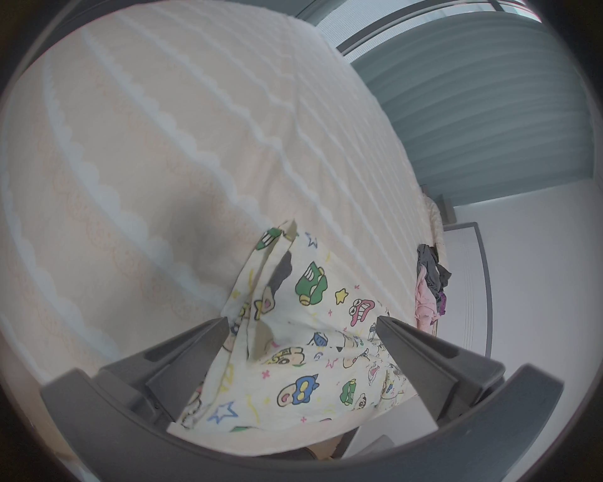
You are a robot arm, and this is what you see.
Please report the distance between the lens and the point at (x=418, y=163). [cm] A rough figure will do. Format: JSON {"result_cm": 125}
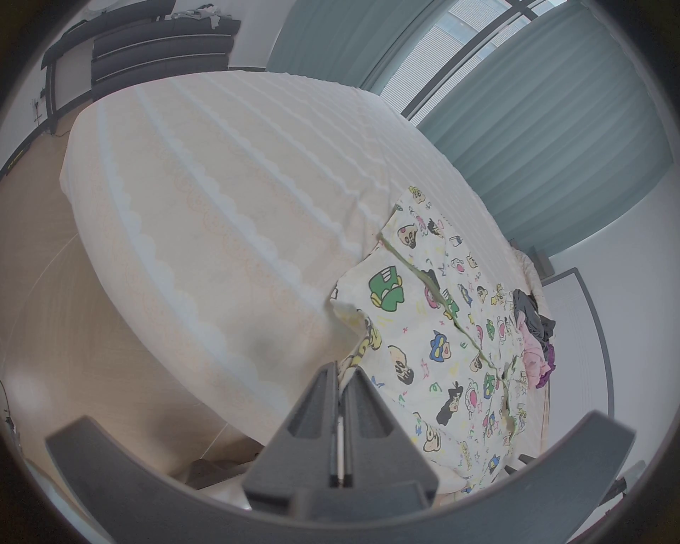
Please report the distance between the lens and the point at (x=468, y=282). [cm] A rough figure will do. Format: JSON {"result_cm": 35}
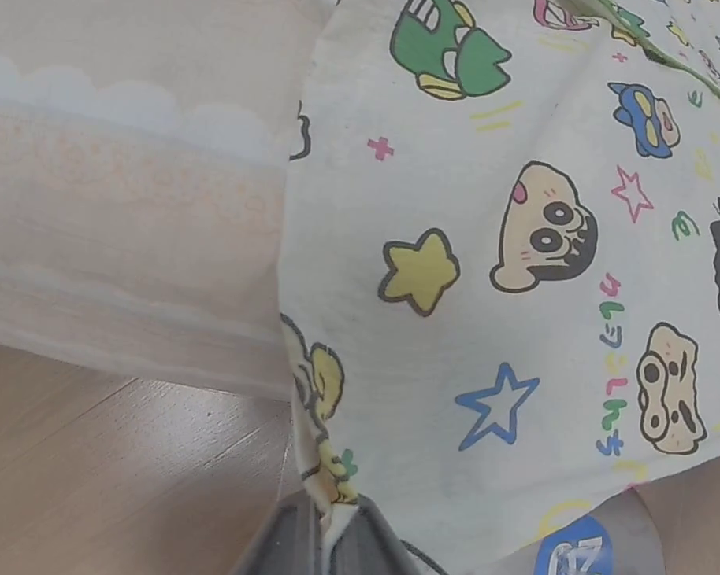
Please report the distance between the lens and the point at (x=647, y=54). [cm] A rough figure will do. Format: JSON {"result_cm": 18}
